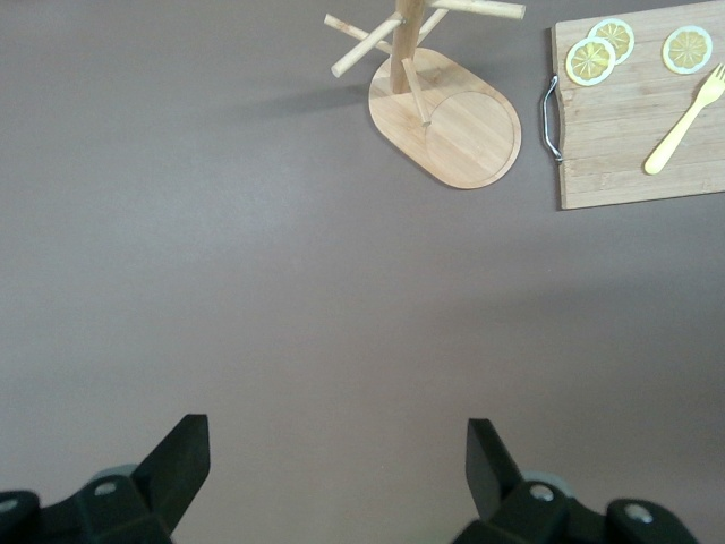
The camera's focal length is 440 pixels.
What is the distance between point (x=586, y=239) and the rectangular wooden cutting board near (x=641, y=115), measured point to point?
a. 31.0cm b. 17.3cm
b
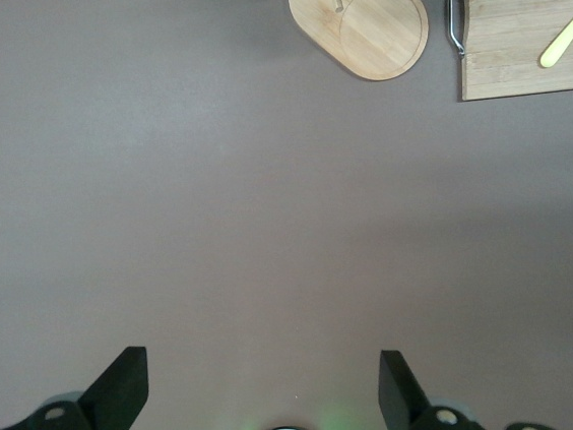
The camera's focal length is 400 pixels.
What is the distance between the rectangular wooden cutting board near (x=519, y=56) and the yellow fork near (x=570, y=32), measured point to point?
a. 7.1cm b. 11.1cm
a
